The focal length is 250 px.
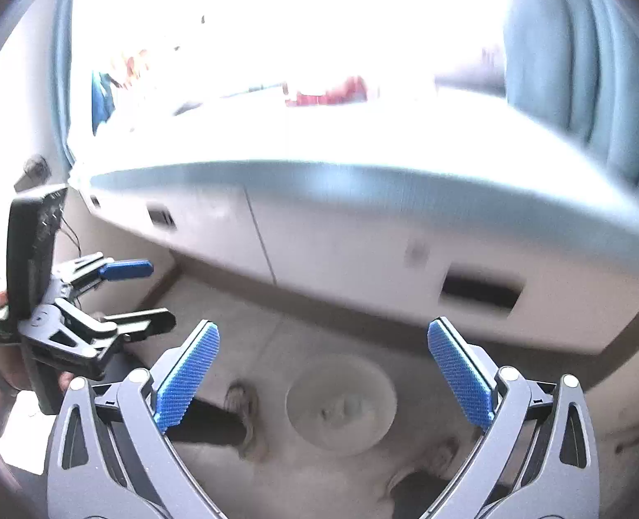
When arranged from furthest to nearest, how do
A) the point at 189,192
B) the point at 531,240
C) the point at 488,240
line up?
the point at 189,192 → the point at 488,240 → the point at 531,240

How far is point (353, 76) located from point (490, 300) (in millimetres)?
286

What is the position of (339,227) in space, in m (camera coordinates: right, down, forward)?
(0.017, -0.027, 0.215)

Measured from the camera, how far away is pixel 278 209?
231 millimetres

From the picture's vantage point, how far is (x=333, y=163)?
0.151m

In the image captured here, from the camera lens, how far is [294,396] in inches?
21.26

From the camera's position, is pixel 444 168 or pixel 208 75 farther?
pixel 208 75

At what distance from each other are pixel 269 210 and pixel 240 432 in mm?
610

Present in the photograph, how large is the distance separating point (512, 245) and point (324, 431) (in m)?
0.709

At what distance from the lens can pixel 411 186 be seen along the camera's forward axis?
13.5 cm

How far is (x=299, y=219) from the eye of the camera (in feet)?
0.749

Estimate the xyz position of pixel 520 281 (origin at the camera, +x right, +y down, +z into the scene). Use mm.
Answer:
(170, 20, 166)

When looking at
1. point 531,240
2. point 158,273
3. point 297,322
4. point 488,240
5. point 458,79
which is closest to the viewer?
point 531,240

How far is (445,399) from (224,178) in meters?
0.842

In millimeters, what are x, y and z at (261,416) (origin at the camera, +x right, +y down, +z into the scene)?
(-189, 506, 692)

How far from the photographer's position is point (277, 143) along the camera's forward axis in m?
0.180

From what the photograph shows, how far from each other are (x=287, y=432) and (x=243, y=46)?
3.699 feet

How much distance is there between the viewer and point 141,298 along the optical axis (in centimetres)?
101.9

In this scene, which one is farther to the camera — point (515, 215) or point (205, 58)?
point (205, 58)

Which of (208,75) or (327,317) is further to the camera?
(327,317)

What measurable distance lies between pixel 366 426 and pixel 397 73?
80.4 cm

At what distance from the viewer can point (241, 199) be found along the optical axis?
0.241m

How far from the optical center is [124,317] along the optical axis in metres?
0.127
